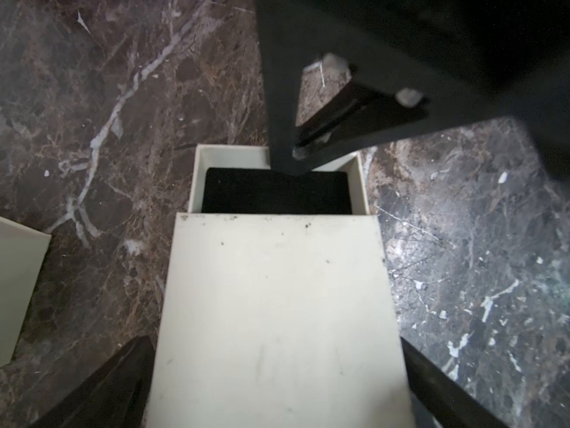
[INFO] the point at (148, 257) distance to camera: 14.7 centimeters
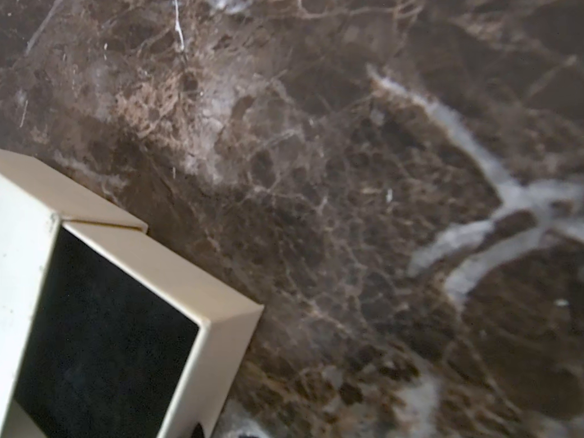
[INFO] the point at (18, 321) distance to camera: 9.6 centimeters
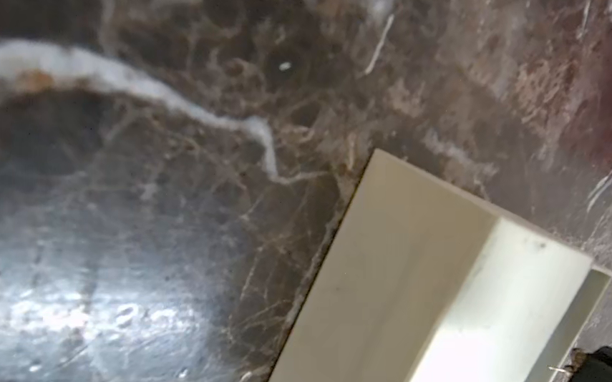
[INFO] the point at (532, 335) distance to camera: 13.9 centimeters
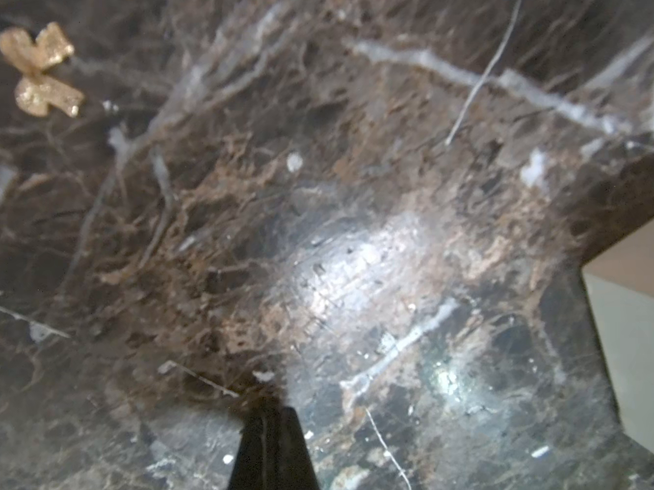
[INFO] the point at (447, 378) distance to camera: 11.7 centimeters
